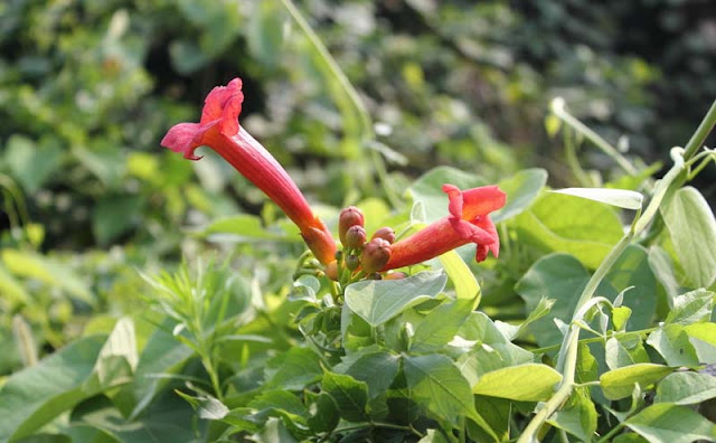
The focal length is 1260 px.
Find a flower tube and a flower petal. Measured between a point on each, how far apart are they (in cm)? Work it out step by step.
Flower tube: at (248, 161), depth ≈ 43.5 cm
Flower petal: at (224, 107), depth ≈ 42.1 cm
Difference across the image ≈ 1.9 cm
Depth difference = 43.5 - 42.1 = 1.4 cm
Distance = √(difference across the image² + depth difference²) = √(1.9² + 1.4²) = 2.4 cm
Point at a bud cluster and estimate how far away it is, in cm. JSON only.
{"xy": [360, 247], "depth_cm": 40.5}
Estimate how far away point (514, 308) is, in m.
0.525
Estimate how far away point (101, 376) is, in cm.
49.3
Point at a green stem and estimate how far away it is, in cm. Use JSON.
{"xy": [592, 137], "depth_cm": 56.3}
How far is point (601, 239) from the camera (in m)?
0.499
